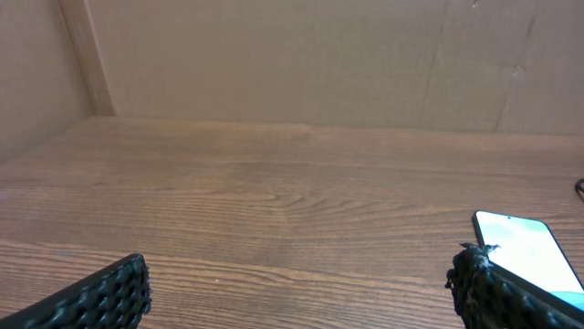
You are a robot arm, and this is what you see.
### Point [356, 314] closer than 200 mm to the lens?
nope

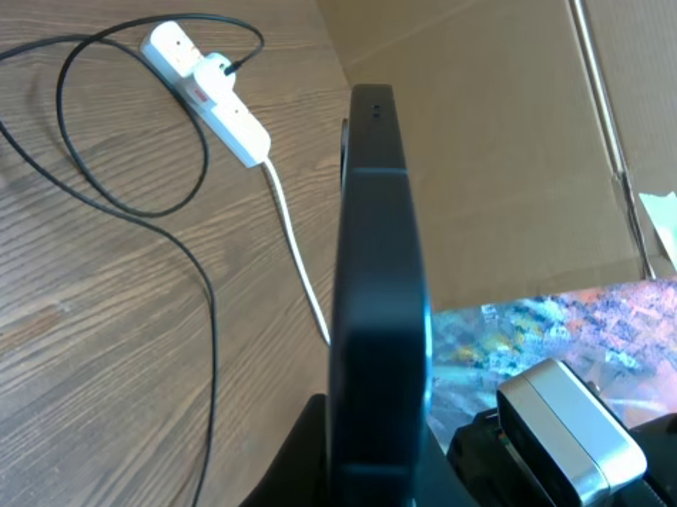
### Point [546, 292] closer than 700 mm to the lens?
nope

